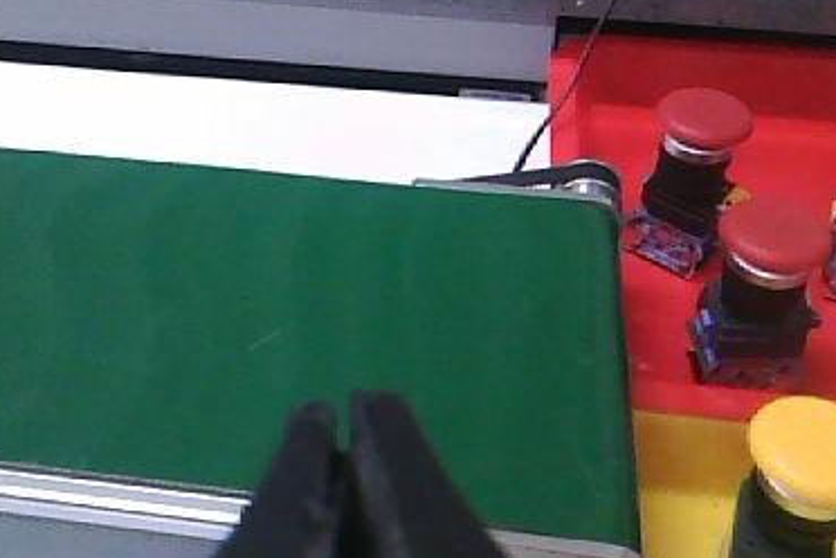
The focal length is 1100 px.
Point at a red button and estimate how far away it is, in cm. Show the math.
Pixel: (700, 118)
Endpoints: (661, 119), (751, 119)
Apparent size = 751 - 661 = 90 px
True size ≈ 3.5 cm
Depth = focal length * true size / apparent size = 1100 * 3.5 / 90 = 42.8 cm
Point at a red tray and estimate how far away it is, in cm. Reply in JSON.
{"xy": [816, 97], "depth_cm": 56.7}
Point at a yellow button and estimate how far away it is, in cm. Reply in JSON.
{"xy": [810, 444], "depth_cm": 31.6}
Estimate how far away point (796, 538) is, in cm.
32.6
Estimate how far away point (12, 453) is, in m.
0.323
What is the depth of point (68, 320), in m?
0.365
